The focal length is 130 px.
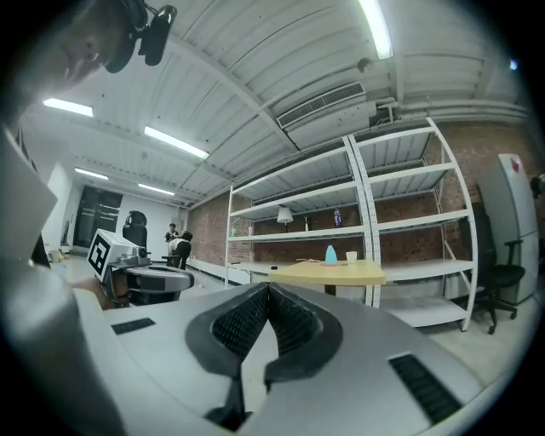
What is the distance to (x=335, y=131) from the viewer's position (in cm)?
162.4

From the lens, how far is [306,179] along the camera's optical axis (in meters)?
1.820

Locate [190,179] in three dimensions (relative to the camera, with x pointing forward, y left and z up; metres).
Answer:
(3.588, 2.479, 1.274)

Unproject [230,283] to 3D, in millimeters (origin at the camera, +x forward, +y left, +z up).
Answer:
(2802, 919, -1503)

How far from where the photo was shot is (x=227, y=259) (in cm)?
201.5

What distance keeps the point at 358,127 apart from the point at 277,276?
227.9 centimetres

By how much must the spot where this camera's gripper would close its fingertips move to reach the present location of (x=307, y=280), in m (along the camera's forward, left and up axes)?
(0.461, -0.191, -0.238)

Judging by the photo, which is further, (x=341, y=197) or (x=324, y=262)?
(x=341, y=197)

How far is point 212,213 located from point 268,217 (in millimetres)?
2419

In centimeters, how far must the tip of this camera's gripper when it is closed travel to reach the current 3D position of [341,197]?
160.1

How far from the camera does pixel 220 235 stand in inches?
136.23

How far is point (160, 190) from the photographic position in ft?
11.301

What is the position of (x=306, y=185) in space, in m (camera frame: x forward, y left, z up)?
(2.009, -0.613, 0.561)

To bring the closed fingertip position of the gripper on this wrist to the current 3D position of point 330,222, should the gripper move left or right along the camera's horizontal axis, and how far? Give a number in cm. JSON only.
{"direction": "right", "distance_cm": 88.9}

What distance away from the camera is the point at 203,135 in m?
2.043

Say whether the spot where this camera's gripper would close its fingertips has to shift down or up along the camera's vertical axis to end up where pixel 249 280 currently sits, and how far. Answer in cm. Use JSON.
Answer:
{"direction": "down", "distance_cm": 117.1}

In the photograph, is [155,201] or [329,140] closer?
[329,140]

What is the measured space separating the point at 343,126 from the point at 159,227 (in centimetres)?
682.3

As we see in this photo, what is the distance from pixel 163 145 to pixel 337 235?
374.2 centimetres

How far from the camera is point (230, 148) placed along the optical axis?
97.66 inches

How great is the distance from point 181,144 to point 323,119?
7.300 ft

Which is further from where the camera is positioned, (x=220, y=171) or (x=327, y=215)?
(x=220, y=171)

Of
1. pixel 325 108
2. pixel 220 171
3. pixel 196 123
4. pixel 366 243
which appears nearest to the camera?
pixel 366 243

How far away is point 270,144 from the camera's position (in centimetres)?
238.3

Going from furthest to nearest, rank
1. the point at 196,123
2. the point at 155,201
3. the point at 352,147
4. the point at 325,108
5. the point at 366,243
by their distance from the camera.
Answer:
the point at 155,201 > the point at 196,123 > the point at 325,108 > the point at 352,147 > the point at 366,243

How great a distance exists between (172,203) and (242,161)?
416.5 centimetres

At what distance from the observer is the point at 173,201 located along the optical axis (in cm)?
492.9
